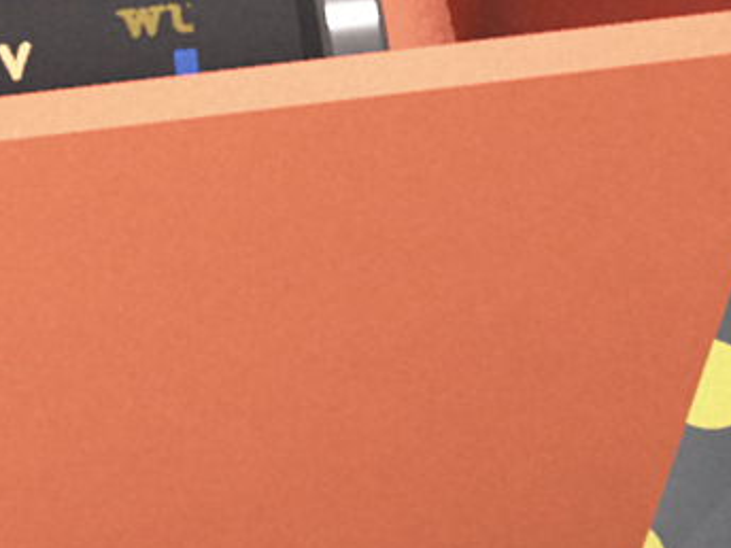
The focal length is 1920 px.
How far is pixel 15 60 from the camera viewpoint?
420mm

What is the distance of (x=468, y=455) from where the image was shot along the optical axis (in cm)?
34.9

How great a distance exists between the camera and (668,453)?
1.186 ft

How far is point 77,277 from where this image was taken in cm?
27.5

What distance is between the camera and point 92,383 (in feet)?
0.994
